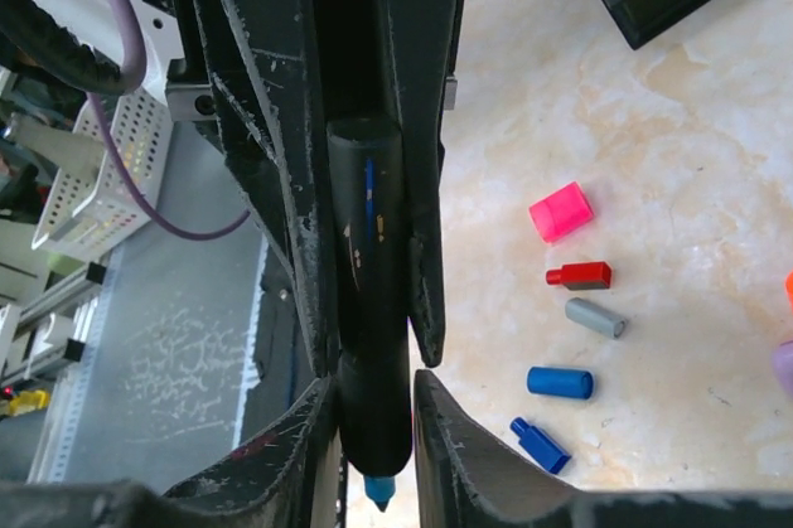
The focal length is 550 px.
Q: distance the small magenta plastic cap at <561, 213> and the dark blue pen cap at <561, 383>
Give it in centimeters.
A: Looks like 10.0 cm.
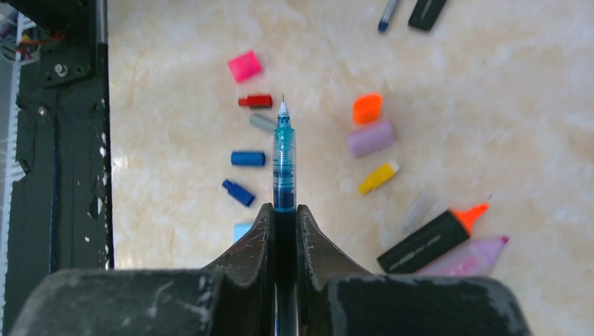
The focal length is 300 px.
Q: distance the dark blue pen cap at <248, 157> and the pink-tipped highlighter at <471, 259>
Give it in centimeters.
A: Looks like 20.7 cm.
